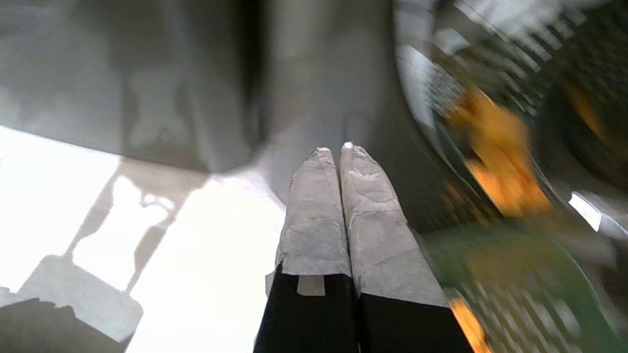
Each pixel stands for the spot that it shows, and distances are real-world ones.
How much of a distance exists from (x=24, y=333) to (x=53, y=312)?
0.150ft

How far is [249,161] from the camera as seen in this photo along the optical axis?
662 mm

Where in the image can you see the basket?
(539, 308)

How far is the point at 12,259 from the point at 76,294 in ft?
0.363

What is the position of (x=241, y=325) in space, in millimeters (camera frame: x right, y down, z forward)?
(-109, 223, 637)

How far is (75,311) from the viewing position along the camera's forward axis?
610 mm

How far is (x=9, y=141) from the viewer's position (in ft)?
2.169

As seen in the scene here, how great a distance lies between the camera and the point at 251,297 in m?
0.649

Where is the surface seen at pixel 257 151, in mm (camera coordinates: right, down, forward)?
(-85, -37, 637)

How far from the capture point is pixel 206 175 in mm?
689

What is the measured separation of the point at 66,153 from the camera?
671 millimetres

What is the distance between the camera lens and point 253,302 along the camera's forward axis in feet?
2.136

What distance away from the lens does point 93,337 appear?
0.604 m
